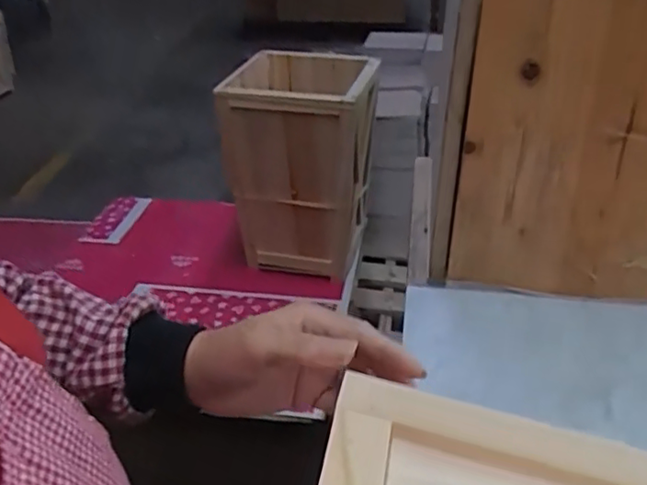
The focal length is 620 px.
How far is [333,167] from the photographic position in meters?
1.095

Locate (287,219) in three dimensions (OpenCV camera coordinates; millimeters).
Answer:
(-69, -44, 1166)

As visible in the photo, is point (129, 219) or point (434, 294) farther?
point (129, 219)

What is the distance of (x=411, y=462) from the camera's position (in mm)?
264

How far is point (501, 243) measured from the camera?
71.7 centimetres

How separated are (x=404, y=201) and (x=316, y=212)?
0.673 metres

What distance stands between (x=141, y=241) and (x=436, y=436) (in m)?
1.193

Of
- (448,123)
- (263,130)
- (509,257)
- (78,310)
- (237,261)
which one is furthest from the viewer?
(237,261)

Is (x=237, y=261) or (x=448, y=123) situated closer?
(x=448, y=123)

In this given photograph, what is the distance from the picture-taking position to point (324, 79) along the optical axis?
1257 millimetres

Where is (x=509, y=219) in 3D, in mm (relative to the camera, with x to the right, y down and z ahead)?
(212, -27, 703)

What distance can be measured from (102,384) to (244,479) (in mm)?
734

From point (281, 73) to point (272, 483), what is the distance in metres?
0.793

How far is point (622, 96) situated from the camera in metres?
0.590

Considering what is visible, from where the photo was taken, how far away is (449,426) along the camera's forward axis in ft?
0.886

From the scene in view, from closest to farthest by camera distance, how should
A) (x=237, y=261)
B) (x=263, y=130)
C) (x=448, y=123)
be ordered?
(x=448, y=123) < (x=263, y=130) < (x=237, y=261)

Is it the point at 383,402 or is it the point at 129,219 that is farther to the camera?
the point at 129,219

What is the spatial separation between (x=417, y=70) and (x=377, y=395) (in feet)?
5.723

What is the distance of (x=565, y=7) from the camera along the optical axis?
1.792 ft

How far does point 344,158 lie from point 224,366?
2.462 ft

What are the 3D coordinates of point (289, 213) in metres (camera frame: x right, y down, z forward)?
(-0.063, -0.054, 1.159)

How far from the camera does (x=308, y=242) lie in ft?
3.886

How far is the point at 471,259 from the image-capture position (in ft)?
2.400
